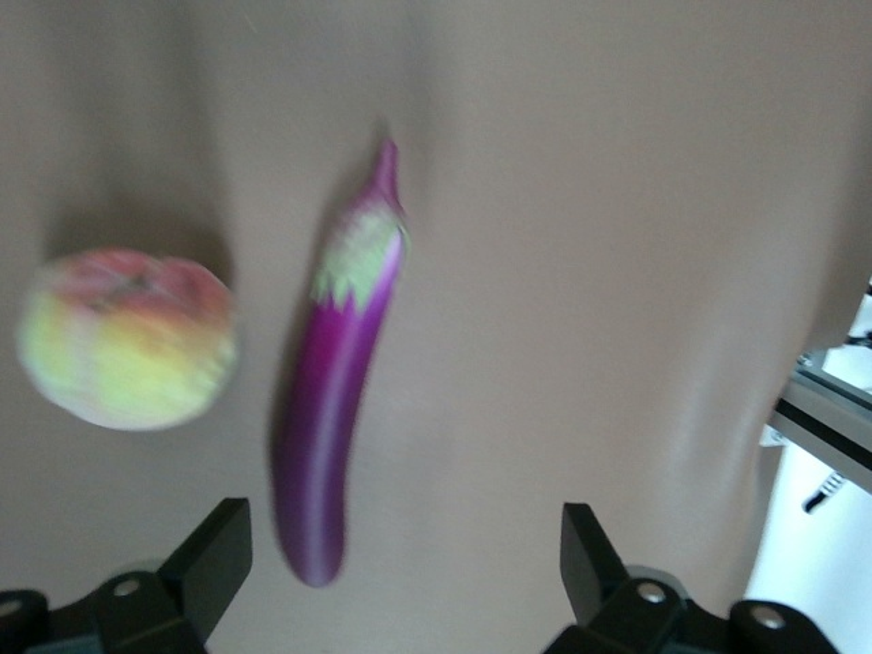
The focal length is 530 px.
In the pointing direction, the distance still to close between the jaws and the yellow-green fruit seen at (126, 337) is 2.6 centimeters.
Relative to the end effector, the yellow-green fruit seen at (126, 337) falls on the left.
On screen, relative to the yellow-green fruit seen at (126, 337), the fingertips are lower.
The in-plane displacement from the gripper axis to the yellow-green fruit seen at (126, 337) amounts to 10.1 centimeters left and 5.9 centimeters up.
